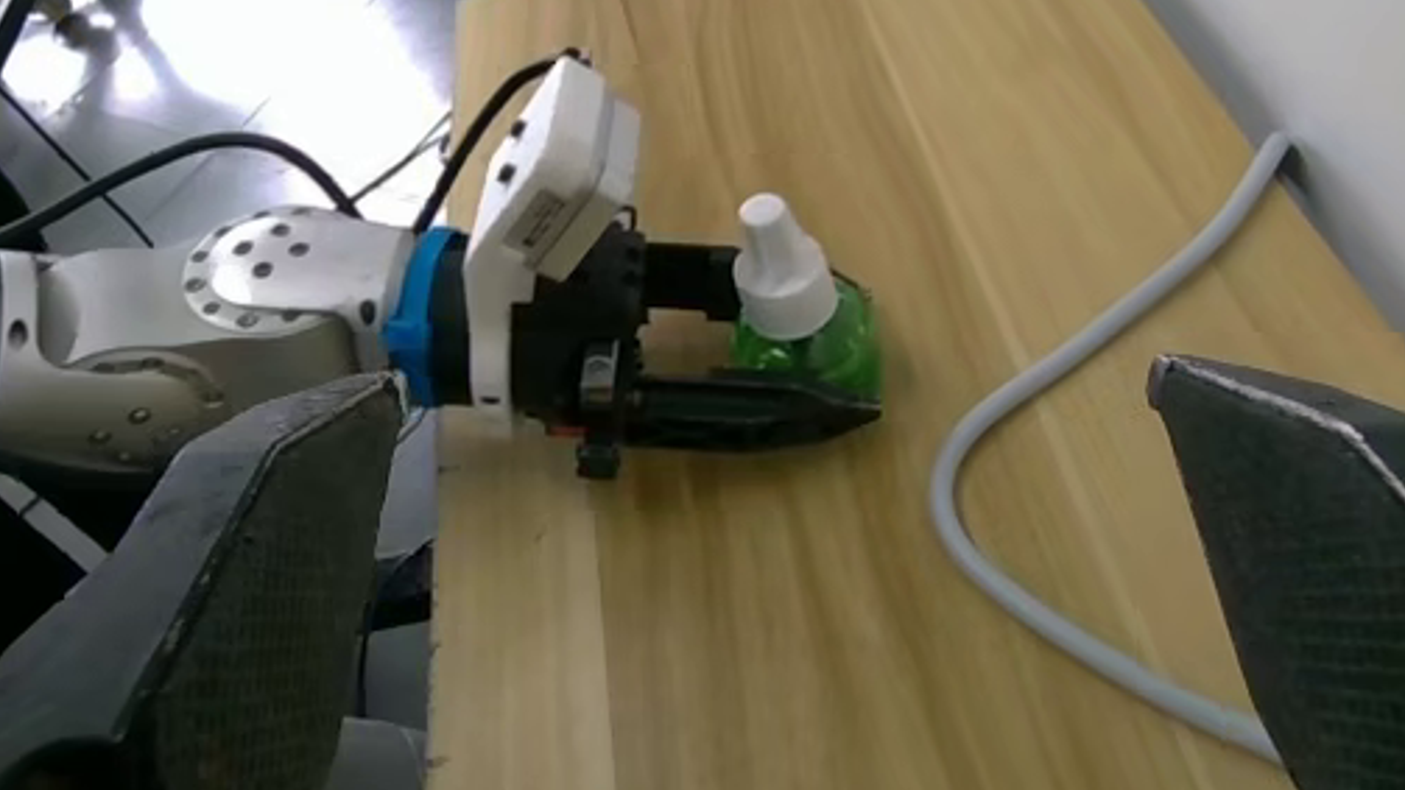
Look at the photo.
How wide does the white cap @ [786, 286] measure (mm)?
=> 27 millimetres
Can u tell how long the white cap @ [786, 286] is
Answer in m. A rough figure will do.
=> 0.05 metres
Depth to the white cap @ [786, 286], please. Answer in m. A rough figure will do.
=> 0.33 metres
